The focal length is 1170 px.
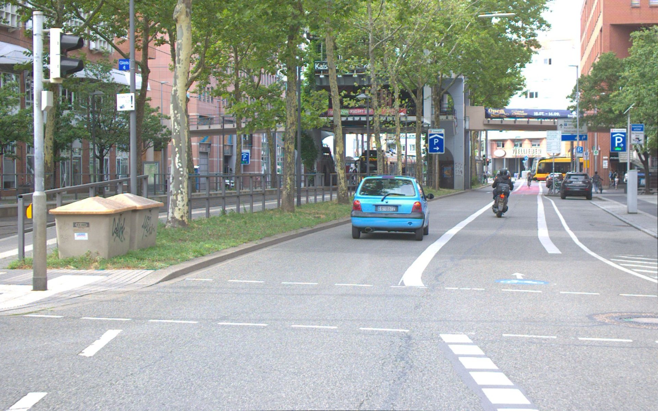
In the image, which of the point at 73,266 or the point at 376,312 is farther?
the point at 73,266

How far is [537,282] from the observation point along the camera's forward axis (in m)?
16.4

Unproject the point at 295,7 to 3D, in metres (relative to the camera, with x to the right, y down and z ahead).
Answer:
(-0.92, -5.60, 34.03)

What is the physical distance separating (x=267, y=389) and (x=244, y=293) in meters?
6.08

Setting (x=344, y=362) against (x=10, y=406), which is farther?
(x=344, y=362)

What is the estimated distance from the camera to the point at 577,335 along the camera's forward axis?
11.3 meters

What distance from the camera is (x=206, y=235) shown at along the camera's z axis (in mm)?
22290

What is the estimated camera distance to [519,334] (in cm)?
1134

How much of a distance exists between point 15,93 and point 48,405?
58359mm

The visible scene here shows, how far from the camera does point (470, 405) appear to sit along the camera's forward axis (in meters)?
7.80

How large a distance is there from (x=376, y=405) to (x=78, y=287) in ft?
24.3

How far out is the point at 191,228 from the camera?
23.4 metres

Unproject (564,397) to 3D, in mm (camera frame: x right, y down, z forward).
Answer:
(1645, 1351, 8130)

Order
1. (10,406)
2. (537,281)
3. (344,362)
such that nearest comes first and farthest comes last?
(10,406) < (344,362) < (537,281)

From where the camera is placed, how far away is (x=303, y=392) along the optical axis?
8.14 metres

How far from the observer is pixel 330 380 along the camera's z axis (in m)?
8.66

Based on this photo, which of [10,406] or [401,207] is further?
[401,207]

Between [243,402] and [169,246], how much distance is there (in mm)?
11840

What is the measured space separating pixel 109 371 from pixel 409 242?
15.7 metres

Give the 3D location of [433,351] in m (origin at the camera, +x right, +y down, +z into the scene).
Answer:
(0.92, 1.29, 10.17)

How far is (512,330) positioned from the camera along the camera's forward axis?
11388mm

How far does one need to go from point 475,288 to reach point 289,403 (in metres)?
7.77

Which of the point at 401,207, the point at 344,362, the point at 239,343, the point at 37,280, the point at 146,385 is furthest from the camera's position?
the point at 401,207
